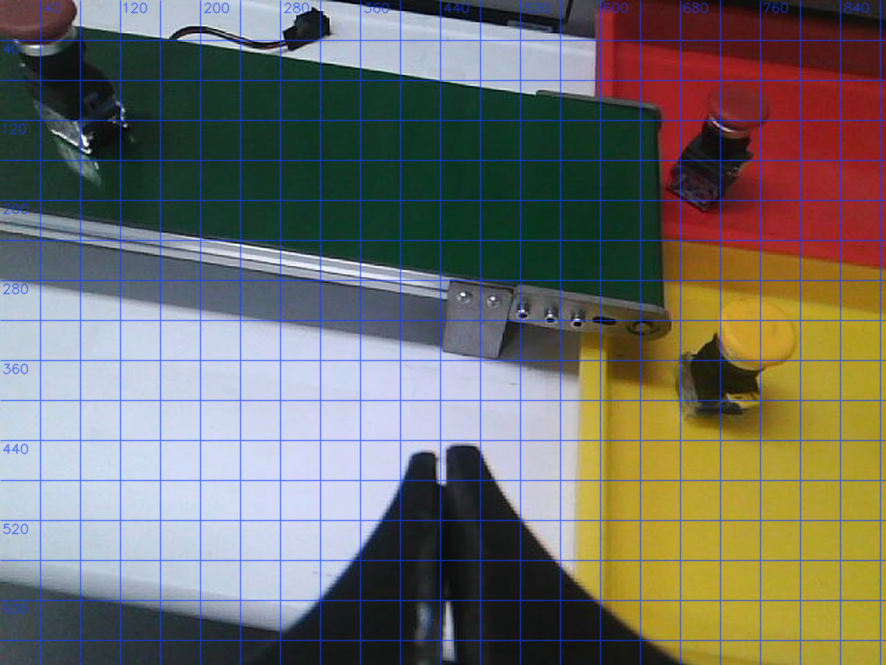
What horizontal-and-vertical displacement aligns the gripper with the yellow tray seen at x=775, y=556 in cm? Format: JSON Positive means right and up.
{"right_cm": 16, "up_cm": -16}
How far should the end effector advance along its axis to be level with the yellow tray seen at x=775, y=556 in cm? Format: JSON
{"estimate_cm": 18}
